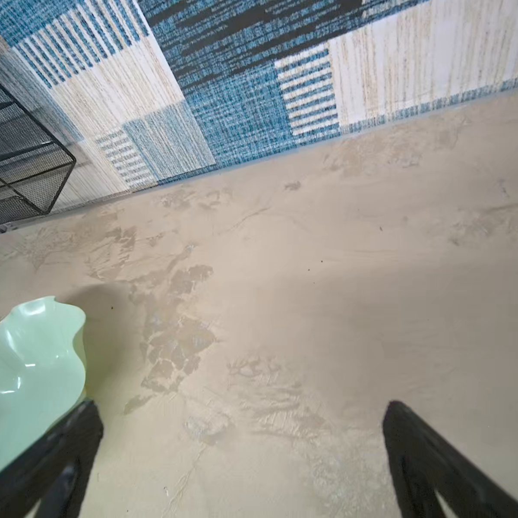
Q1. How far in front of the end effector tip, along its axis, is the bowl at 3,380?
a: 20.1cm
b: 40.1cm
A1. a

Q2. Left of the end effector or right of it, where's the bowl at 3,380?
a: right
b: left
A2. b

